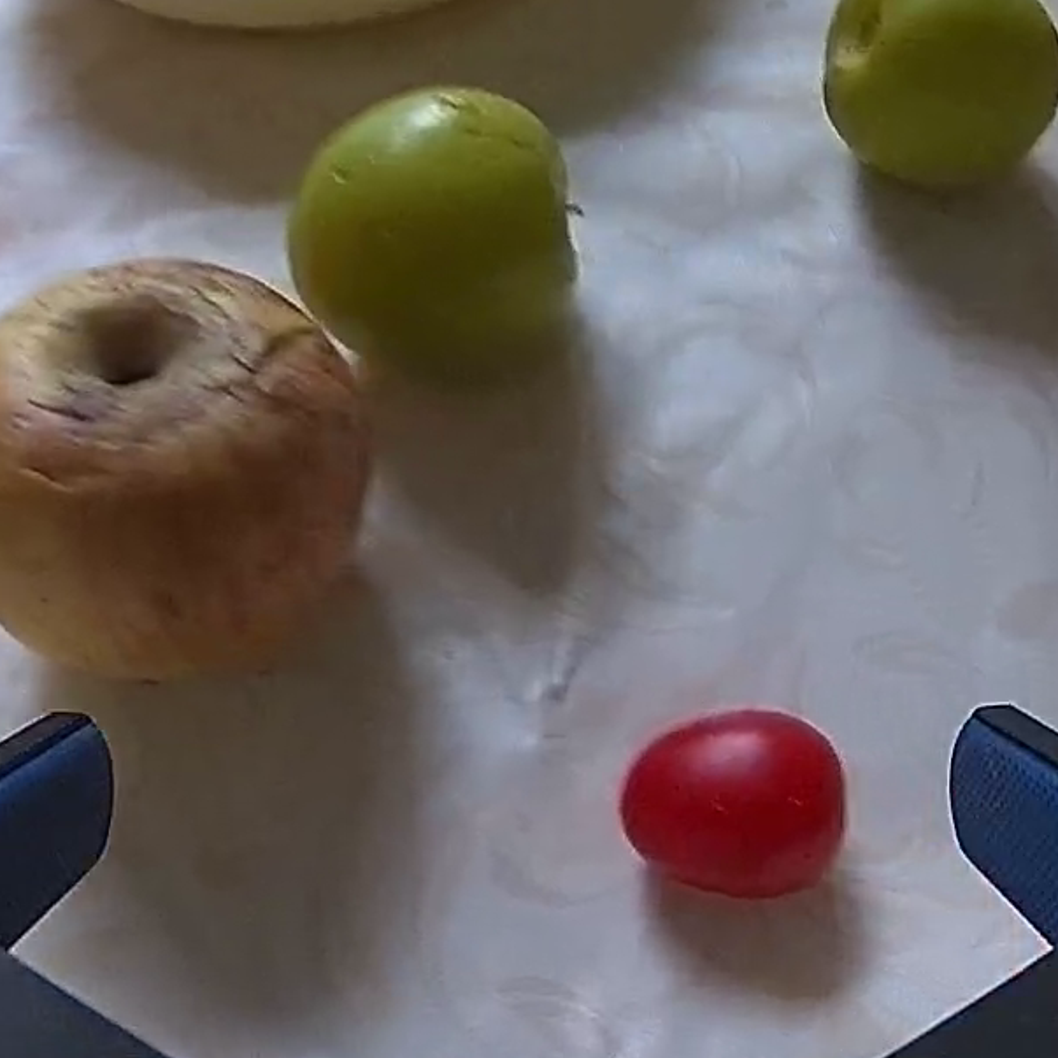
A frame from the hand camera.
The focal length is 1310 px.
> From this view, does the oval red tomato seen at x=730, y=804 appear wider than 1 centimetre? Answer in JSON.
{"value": true}
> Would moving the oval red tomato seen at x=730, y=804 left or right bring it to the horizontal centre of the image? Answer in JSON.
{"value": "left"}
